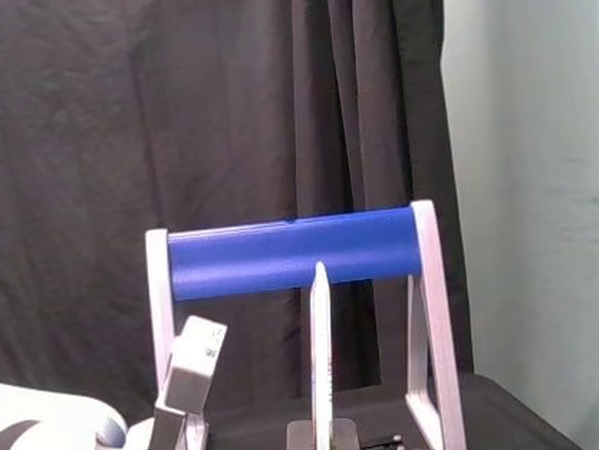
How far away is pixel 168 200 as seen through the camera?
50.49 inches

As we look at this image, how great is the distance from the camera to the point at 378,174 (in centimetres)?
91.7

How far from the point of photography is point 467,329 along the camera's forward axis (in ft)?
3.17

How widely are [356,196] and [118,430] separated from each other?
0.71 m

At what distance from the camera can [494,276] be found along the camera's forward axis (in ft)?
4.26

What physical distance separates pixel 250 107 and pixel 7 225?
2.242 feet

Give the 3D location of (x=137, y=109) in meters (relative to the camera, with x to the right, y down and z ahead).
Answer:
(-0.365, -0.258, 1.265)

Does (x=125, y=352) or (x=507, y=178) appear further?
(x=125, y=352)

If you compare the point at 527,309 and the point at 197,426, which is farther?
the point at 527,309

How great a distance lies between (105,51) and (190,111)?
0.24 meters

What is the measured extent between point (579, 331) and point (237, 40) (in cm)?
88.1

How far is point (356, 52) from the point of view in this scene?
0.92m

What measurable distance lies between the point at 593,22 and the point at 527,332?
624mm

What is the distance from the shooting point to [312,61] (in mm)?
1068

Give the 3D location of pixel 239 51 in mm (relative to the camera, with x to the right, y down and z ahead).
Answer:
(-129, -369, 1203)

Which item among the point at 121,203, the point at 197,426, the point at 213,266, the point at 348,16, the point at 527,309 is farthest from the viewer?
the point at 121,203

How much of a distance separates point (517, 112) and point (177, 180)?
28.72 inches

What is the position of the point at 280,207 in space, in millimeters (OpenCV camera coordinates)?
(-40, -36, 1198)

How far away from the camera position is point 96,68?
4.159ft

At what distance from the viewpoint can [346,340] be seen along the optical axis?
44.26 inches

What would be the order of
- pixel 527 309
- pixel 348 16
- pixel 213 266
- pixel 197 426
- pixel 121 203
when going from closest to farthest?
pixel 213 266 → pixel 197 426 → pixel 348 16 → pixel 527 309 → pixel 121 203

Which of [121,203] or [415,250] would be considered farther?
[121,203]

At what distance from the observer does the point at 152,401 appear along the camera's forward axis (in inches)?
53.63
